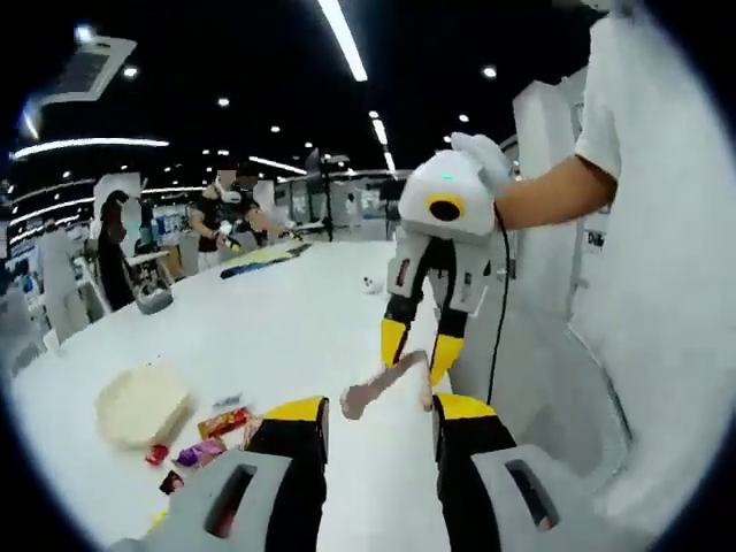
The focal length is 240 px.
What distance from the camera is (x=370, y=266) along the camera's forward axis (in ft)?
3.765

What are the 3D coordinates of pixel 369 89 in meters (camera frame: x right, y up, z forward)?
(-0.078, 2.755, 2.663)

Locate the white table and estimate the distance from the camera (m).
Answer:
(311,299), 0.736 m

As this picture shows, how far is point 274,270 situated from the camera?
3.577 feet

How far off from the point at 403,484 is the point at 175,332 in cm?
63.6

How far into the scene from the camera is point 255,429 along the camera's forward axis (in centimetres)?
24.2

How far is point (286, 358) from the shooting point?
0.436 meters

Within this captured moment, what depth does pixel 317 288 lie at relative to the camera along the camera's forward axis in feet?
2.784

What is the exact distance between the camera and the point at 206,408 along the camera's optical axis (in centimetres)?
27.4

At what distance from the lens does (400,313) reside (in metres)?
0.195

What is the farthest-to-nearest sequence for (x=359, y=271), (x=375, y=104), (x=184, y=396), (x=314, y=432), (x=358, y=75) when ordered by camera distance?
(x=375, y=104) > (x=358, y=75) > (x=359, y=271) > (x=184, y=396) > (x=314, y=432)

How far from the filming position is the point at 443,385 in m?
0.363

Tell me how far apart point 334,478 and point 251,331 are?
42.2 cm

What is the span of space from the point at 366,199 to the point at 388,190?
156.1 cm

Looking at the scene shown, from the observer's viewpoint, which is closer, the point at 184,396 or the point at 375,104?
the point at 184,396

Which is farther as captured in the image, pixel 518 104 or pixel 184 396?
pixel 518 104

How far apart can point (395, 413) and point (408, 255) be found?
232 mm

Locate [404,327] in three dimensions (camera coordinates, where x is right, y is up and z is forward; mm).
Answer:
(23, -35, 190)
